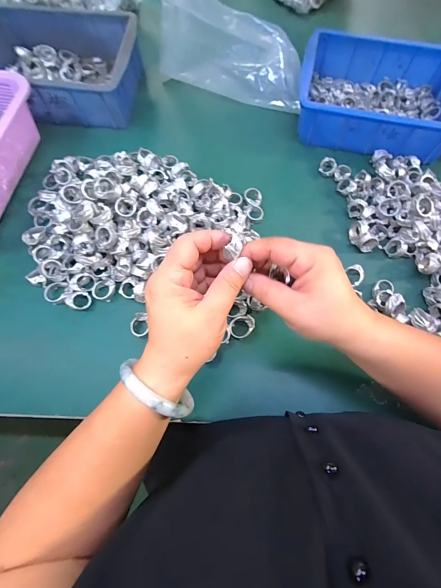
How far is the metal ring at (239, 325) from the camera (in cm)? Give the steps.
Endpoints: (228, 326), (255, 326)
Physical size ≈ 3.4 cm
Apparent size = 255 − 228 = 27 px
Focal length ≈ 280 px
Distance = focal length × physical size ÷ apparent size = 280 × 3.4 ÷ 27 = 35.3 cm
